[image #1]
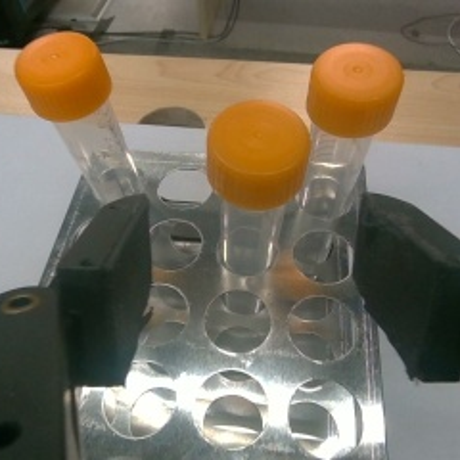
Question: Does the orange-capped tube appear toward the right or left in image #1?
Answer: right

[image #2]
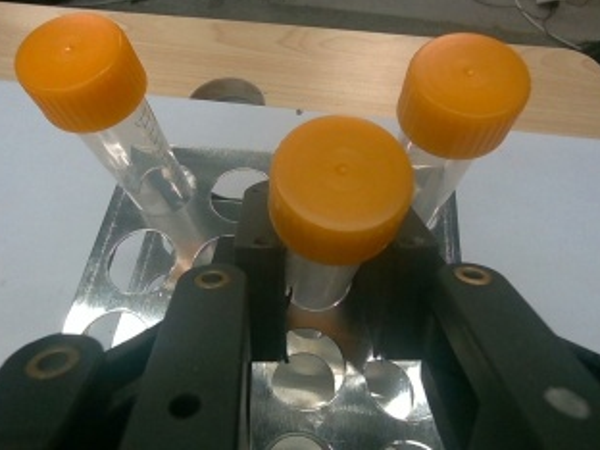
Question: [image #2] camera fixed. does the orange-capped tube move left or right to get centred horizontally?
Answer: left

